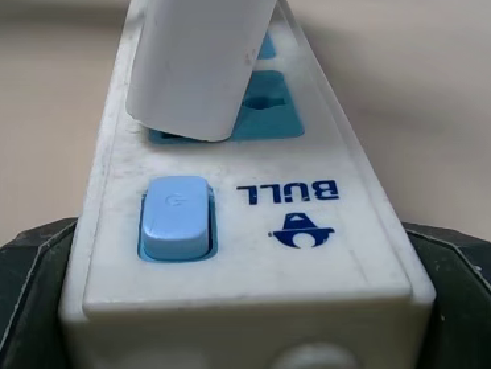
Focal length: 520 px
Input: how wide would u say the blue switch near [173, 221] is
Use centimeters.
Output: about 1.1 cm
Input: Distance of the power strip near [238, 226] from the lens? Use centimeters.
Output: about 8.5 cm
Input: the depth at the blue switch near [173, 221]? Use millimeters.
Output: about 81 mm
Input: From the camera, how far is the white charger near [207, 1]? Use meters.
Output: about 0.089 m
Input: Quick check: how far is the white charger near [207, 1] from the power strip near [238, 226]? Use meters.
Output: about 0.039 m
